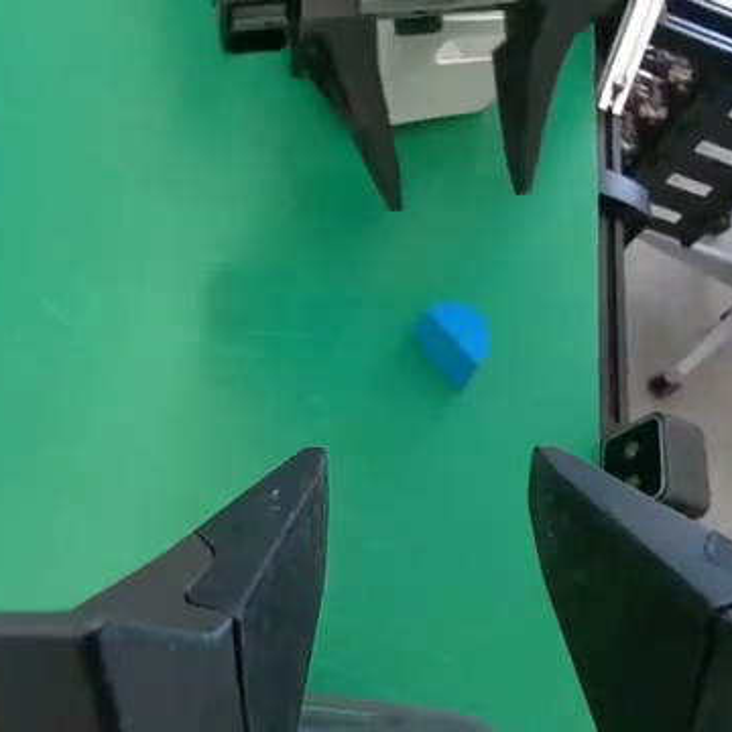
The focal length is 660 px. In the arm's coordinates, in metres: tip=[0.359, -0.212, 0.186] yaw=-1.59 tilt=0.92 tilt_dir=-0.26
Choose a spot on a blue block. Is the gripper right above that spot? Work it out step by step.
Blue block: pixel (454, 328)
Where the gripper would land: (257, 645)
Error right in the picture ≈ 0.079 m
Error up in the picture ≈ 0.143 m
Picture right, in the arm's axes = (cos(yaw), sin(yaw)) = (cos(-1.59), sin(-1.59)) = (-0.019, -1.000)
Picture up, in the arm's axes = (-sin(yaw), cos(yaw)) = (1.000, -0.019)
Move = error right · picture right + error up · picture up = 0.079 · (-0.019, -1.000) + 0.143 · (1.000, -0.019) = (0.141, -0.082) m
New position = tip + move = (0.359, -0.212) + (0.141, -0.082) = (0.500, -0.294) m
Distance to move = √(0.141² + (-0.082)²) = 0.163 m
Lined up (within 0.02 m)? 0.163 ≥ 0.02, so no
